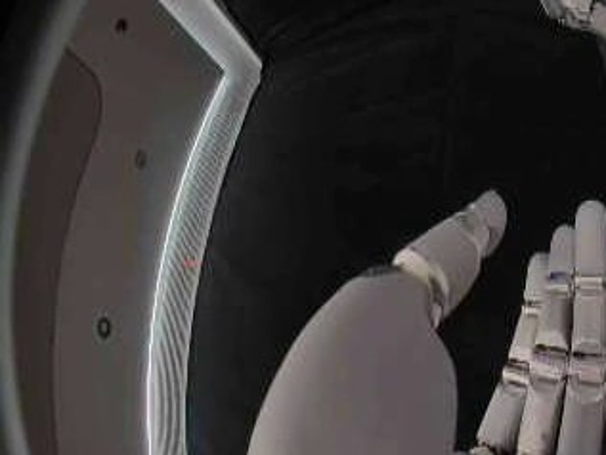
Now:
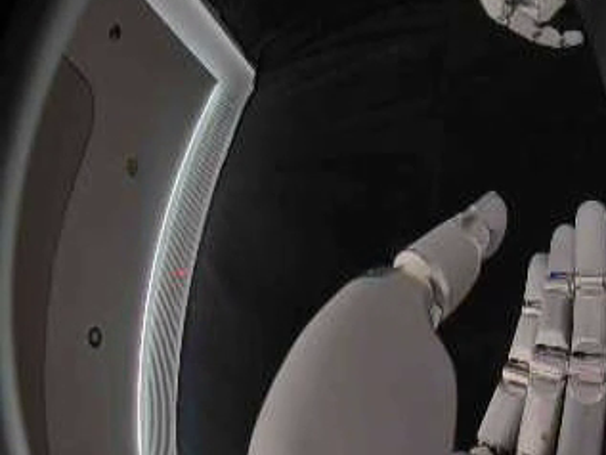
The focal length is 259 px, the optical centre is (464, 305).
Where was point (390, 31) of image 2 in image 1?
[398, 24]
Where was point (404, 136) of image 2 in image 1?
[413, 129]
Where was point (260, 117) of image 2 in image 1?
[268, 108]
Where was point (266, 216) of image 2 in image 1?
[275, 206]
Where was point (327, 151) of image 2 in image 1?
[337, 143]
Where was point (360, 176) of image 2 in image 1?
[370, 168]
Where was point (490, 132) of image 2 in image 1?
[498, 127]
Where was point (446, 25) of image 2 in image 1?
[454, 20]
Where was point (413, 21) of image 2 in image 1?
[421, 15]
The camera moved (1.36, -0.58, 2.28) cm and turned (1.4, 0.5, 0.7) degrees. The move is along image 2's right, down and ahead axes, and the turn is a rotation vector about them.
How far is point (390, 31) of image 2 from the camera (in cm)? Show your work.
In image 1: (398, 24)
Lens distortion: too large to triangulate
Depth ≈ 93.1 cm
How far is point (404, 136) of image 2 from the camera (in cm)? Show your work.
In image 1: (413, 129)
Lens distortion: too large to triangulate
Depth ≈ 75.8 cm
